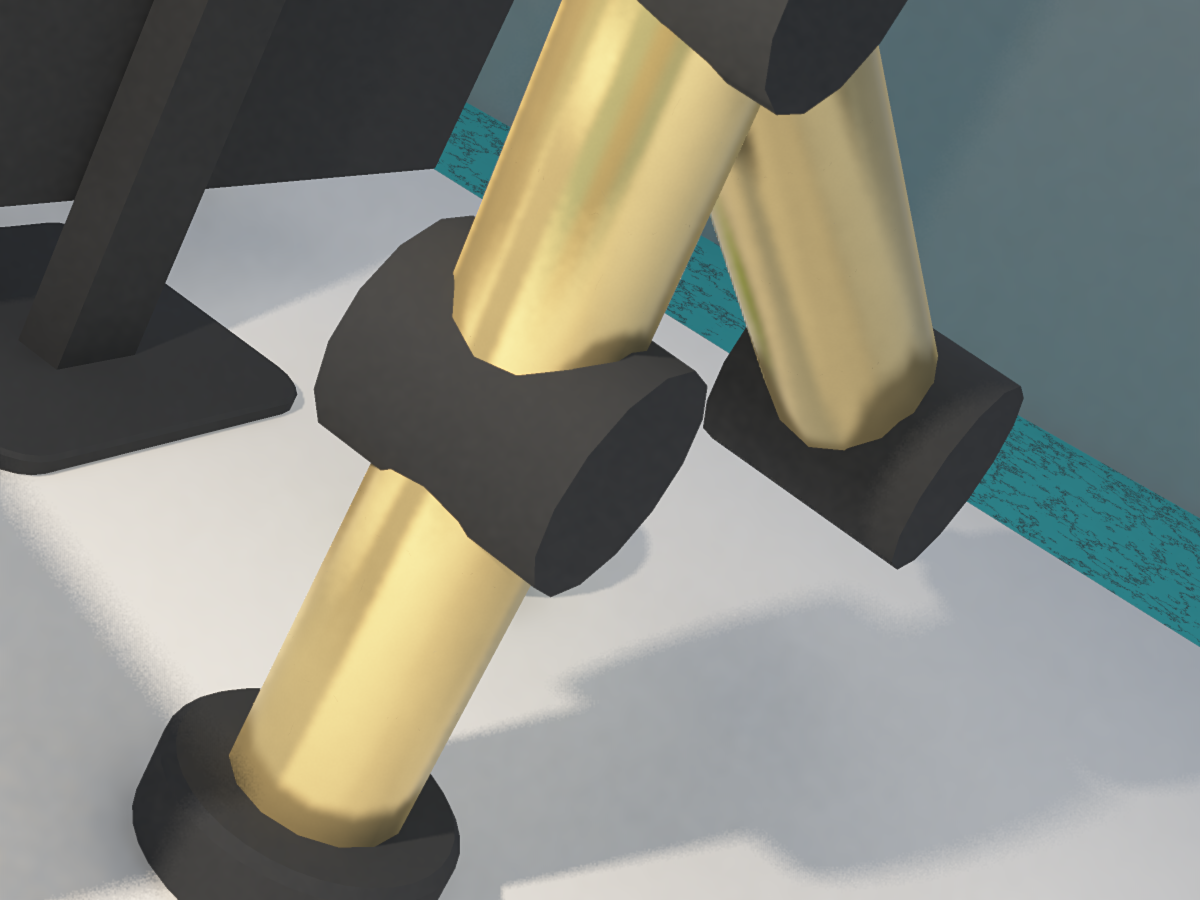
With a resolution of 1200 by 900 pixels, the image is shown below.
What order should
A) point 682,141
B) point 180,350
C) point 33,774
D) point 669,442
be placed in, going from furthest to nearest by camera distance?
point 180,350, point 33,774, point 669,442, point 682,141

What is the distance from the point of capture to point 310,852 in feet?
2.312

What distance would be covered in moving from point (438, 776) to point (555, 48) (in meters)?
0.343

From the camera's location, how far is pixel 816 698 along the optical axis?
1.056 meters

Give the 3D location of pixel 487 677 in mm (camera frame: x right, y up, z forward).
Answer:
(-49, -99, 927)

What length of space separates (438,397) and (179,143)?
34.8 cm

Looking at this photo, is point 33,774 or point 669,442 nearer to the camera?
point 669,442

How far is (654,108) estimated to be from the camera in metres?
0.593

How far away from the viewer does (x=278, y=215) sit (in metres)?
1.282

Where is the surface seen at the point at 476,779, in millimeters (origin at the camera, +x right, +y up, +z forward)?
(-49, -132, 854)

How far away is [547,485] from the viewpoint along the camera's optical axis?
63.0 centimetres

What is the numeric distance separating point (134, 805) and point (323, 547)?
0.798 ft

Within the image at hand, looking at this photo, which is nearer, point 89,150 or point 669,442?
point 669,442

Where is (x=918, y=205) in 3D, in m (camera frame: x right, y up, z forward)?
(0.588, 0.451, 3.945)

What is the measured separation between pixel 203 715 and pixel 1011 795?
18.71 inches

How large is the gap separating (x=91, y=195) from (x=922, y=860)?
47.5 centimetres

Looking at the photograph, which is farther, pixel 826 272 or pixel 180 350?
pixel 180 350

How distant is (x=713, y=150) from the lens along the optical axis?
60.6cm

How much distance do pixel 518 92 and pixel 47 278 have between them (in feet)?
10.441

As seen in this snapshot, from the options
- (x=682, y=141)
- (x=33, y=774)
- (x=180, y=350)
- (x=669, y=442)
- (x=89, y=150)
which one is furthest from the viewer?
(x=180, y=350)

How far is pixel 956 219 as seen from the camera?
3935mm

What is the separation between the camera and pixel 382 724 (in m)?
0.693

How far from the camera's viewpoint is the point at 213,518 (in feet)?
3.073
